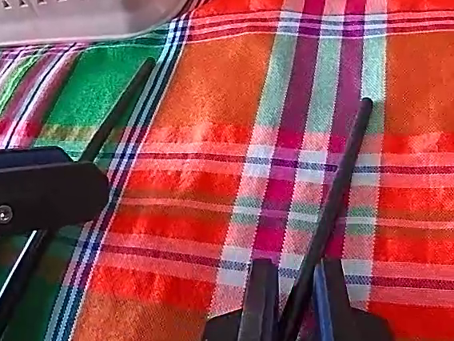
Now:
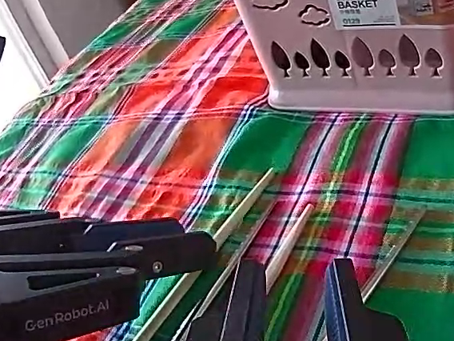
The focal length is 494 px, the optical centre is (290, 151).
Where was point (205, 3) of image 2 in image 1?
out of view
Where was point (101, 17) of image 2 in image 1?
out of view
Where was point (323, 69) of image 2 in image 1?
out of view
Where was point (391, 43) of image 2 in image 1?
out of view
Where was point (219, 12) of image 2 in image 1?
out of view
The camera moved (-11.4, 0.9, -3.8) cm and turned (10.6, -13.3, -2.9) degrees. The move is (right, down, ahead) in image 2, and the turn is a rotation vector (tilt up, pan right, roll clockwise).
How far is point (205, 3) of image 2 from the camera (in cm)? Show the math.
Same point in image 1: out of view, so can't triangulate
Depth ≈ 55.8 cm
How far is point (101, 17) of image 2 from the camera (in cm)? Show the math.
Same point in image 1: out of view, so can't triangulate
Depth ≈ 148.5 cm
